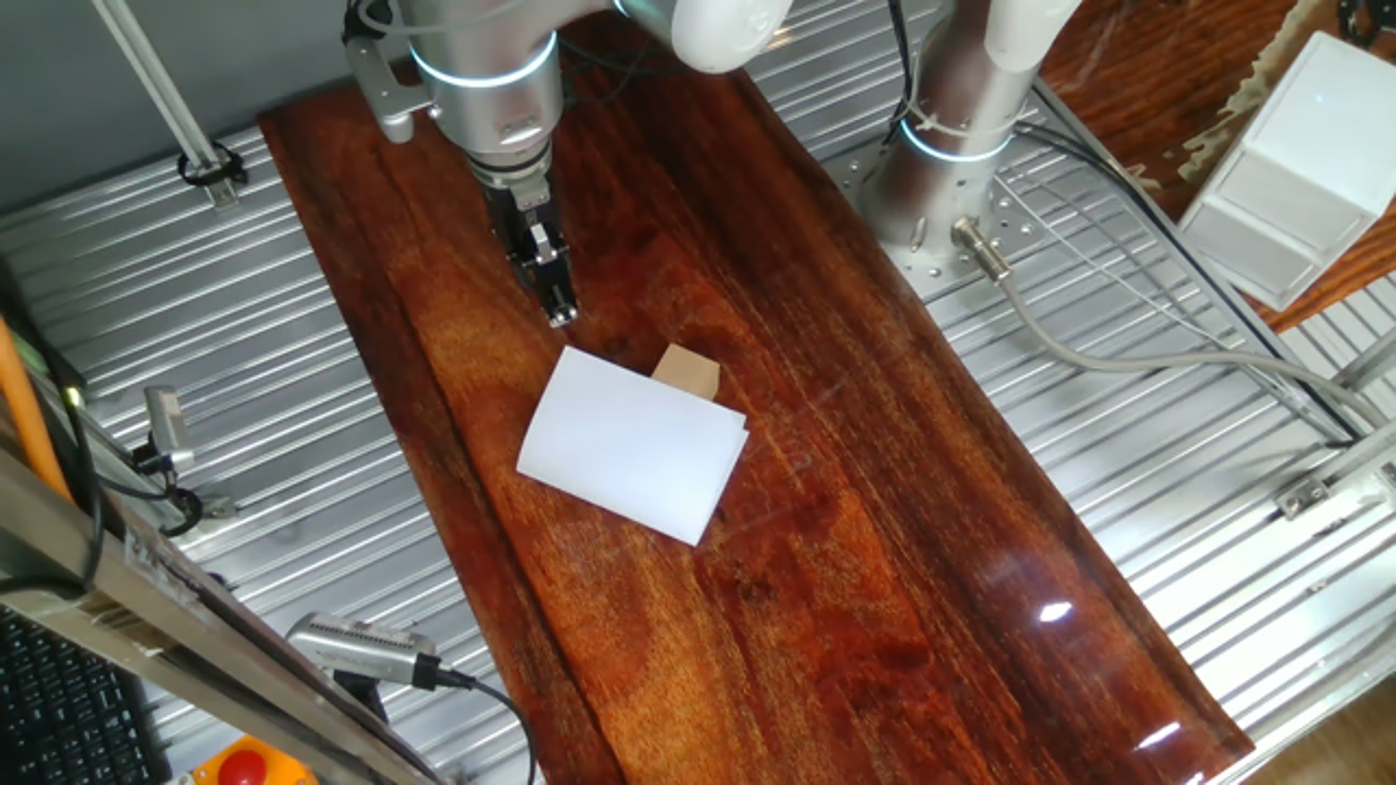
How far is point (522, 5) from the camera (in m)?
0.639
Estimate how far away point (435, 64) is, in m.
0.673
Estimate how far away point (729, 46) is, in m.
0.639
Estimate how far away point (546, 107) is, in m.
0.732
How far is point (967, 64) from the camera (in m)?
0.970
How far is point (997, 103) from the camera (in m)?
1.006
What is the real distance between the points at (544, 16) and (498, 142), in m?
0.102
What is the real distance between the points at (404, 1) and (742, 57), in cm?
21.8
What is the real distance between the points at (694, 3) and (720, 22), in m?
0.020
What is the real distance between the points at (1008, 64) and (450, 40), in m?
0.558
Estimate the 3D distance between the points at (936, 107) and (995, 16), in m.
0.144
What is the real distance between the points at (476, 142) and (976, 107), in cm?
53.0
